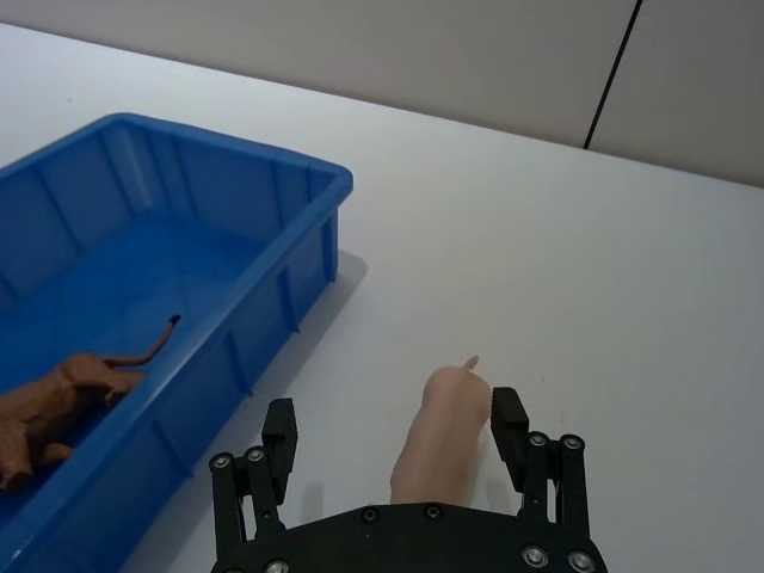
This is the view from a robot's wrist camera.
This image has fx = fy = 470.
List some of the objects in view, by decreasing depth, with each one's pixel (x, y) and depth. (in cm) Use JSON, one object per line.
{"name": "blue plastic bin", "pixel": [121, 226], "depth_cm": 33.0}
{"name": "brown toy lion", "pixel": [35, 416], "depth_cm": 20.7}

